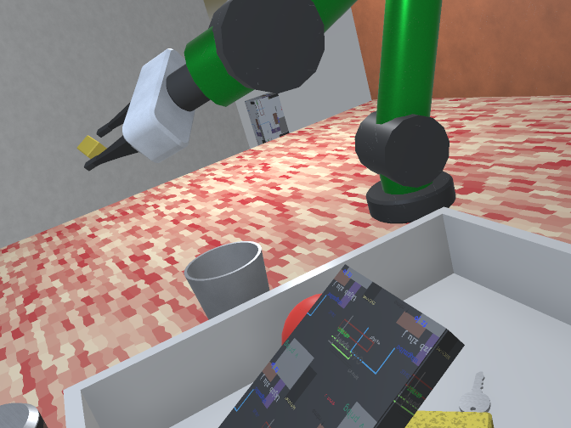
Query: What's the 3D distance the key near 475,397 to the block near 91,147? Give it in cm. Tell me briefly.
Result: My estimate is 49.1 cm.
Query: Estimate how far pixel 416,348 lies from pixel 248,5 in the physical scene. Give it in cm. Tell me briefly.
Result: Looks like 32.9 cm.
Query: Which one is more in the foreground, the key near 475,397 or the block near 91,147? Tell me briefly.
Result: It looks like the key is nearer.
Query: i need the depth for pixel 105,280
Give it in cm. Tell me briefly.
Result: I'd estimate 86.0 cm.
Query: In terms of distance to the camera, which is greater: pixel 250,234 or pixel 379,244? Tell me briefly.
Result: Pixel 250,234 is farther.
